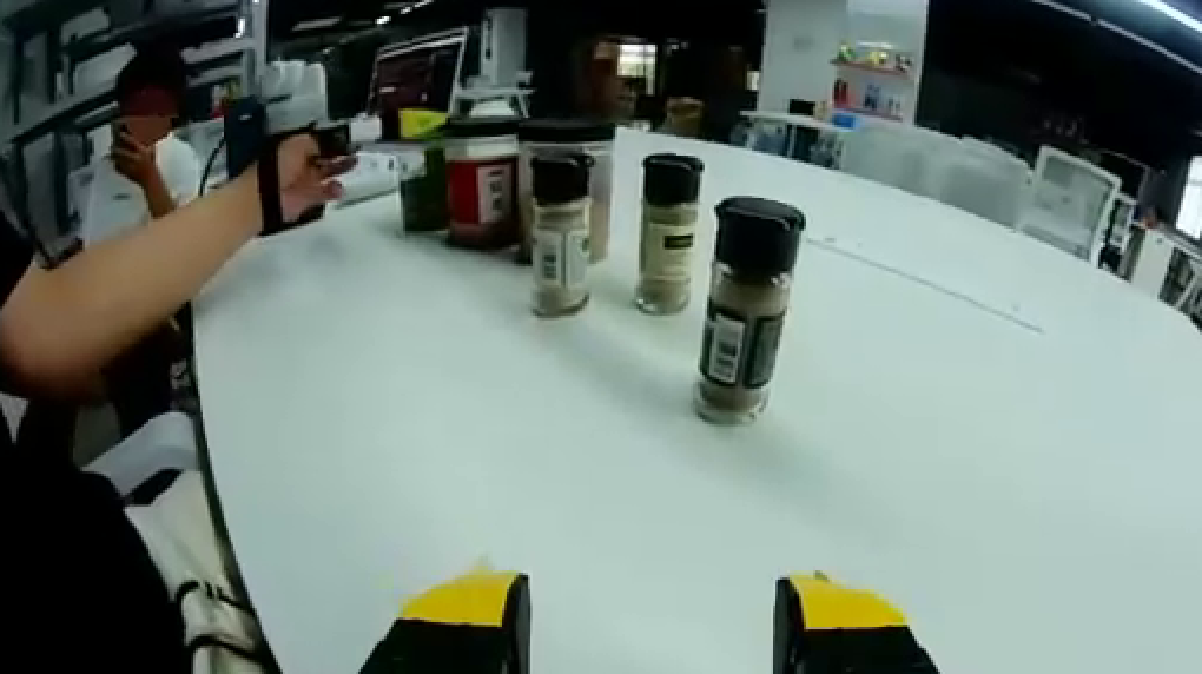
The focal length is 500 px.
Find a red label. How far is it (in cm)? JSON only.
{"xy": [481, 184], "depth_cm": 41.0}
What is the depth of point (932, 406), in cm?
27.4
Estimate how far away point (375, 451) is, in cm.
21.3
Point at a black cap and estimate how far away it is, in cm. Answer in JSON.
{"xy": [760, 236], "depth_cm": 20.1}
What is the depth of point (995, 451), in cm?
23.7
